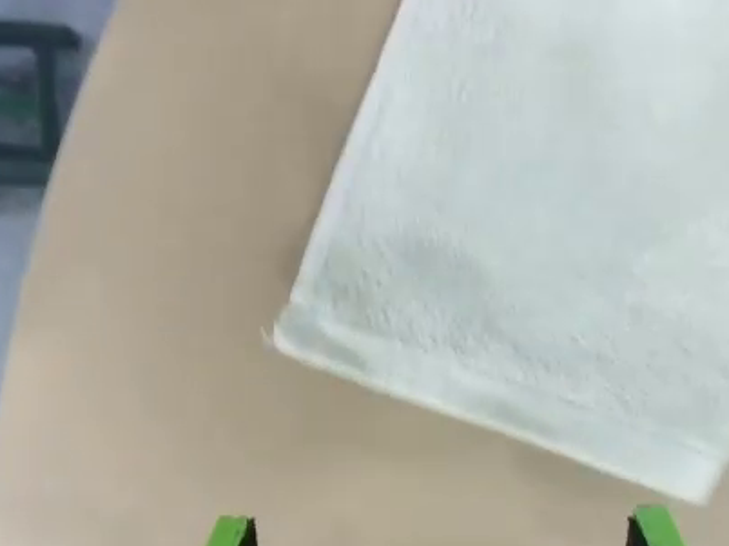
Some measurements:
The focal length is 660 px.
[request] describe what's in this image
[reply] A pale cloth lies flat on a tan surface, with two green gripper tips at the bottom edge and part of a dark green frame at the upper left.
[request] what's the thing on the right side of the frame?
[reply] a white towel
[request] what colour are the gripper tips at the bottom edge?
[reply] The gripper tips are bright green.
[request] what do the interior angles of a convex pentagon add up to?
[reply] They add up to 540 degrees.
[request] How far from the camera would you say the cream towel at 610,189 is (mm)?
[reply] 225 mm.
